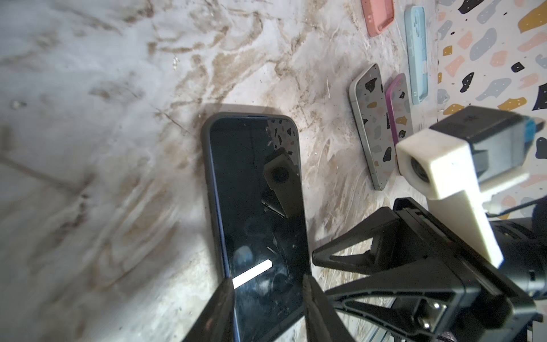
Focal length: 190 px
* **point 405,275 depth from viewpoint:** 12.6 centimeters
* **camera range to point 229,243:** 11.9 centimeters
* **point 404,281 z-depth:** 12.4 centimeters
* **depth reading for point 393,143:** 28.6 centimeters
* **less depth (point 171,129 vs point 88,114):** point 88,114
